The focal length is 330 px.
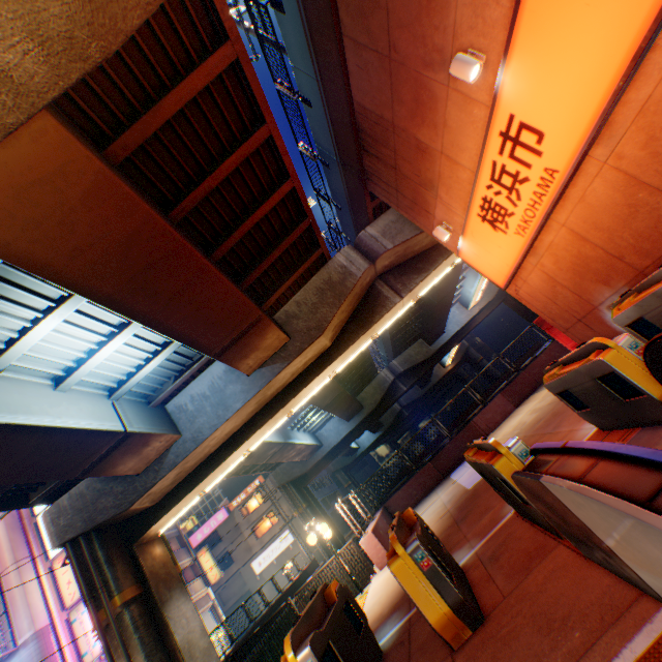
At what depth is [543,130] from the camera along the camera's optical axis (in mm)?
5078

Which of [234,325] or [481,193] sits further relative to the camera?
[234,325]

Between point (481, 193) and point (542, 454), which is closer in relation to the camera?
point (542, 454)

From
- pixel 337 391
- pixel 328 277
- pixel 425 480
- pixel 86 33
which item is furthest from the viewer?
pixel 337 391

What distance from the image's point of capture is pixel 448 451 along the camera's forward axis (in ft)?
49.6

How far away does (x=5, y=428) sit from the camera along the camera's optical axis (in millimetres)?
7168

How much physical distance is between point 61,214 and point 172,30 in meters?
3.89

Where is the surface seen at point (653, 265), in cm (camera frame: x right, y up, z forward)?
(529, 108, 543)

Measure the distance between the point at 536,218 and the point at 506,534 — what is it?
5.58 metres

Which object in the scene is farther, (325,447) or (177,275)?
(325,447)

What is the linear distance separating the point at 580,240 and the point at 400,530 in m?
6.01

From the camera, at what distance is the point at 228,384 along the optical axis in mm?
12688

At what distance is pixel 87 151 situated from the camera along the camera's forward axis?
15.8ft

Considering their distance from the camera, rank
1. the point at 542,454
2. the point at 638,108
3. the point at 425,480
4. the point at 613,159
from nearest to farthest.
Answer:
1. the point at 542,454
2. the point at 638,108
3. the point at 613,159
4. the point at 425,480

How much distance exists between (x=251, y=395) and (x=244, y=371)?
925 mm

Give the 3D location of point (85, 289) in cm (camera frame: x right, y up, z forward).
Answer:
(-460, 78, 620)

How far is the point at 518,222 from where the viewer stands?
6824 mm

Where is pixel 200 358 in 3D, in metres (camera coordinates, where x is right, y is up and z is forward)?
(-4.90, -1.03, 12.39)

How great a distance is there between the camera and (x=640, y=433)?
14.3ft

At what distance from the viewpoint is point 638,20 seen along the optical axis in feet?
11.4

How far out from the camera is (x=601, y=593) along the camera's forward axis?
2.73 metres

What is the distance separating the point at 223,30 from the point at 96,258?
487 cm

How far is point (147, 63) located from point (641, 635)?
946 cm
